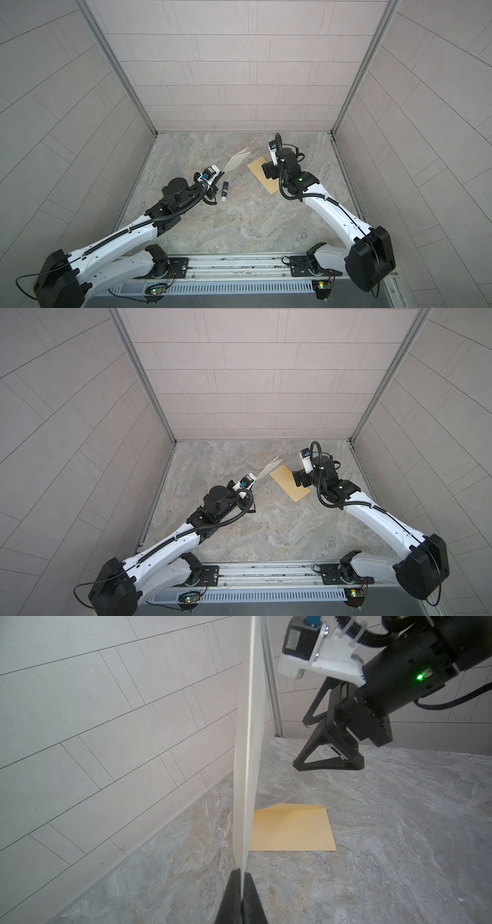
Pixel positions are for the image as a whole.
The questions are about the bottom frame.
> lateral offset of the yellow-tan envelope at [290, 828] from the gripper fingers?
Right 13.3 centimeters
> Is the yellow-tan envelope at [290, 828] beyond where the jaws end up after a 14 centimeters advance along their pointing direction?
Yes
